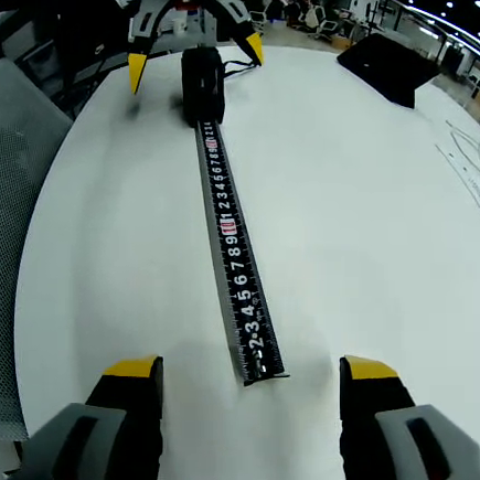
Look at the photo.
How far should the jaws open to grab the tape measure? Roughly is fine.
It measures about 26 millimeters.
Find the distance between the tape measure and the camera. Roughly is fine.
Estimated at 134 millimeters.
